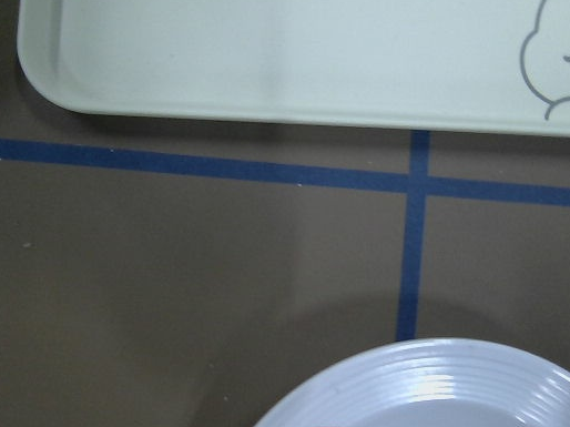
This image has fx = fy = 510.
Tell me whether the spot at pixel (523, 345) is closer to the camera than the spot at pixel (453, 352). True or false?
false
Looking at this photo, what's the depth of the spot at pixel (506, 242), in inches?
approx. 10 inches
Quick one: depth of the spot at pixel (26, 412), in inches?
approx. 10 inches
I want to know how far the spot at pixel (246, 422) is from the camera. (Unit: inches)
approx. 10 inches
What is the distance between the camera and the spot at pixel (158, 114), in inches?
approx. 10 inches
